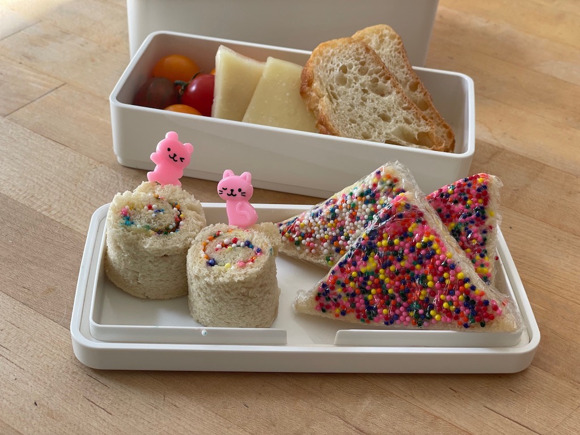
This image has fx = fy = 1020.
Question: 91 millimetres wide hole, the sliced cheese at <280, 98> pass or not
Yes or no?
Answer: Yes.

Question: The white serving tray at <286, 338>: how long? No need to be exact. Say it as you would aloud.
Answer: One hundred eighty-eight millimetres.

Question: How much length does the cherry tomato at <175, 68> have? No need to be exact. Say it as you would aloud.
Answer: Twenty-five millimetres.

